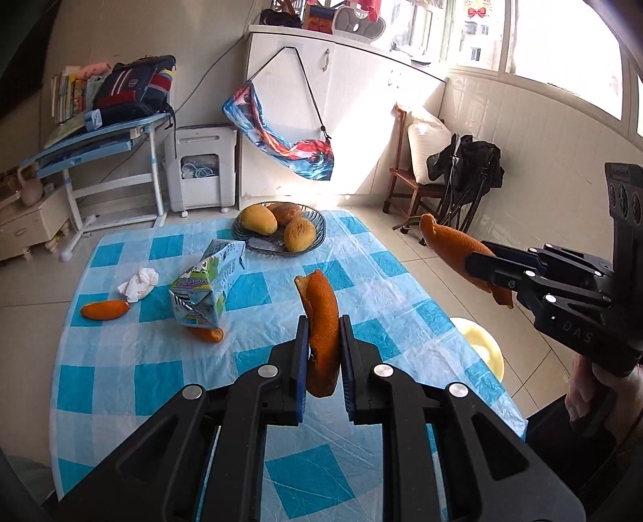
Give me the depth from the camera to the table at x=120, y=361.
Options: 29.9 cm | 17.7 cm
17.7 cm

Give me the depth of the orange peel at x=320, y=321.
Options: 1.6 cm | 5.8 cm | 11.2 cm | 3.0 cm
11.2 cm

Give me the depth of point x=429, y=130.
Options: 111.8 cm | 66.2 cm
111.8 cm

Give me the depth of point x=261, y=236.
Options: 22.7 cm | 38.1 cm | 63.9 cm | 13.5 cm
38.1 cm

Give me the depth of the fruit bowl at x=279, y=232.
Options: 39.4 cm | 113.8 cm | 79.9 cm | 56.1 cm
39.4 cm

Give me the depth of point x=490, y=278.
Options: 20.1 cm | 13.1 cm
13.1 cm

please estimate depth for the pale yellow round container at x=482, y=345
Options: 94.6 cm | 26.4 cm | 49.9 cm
49.9 cm

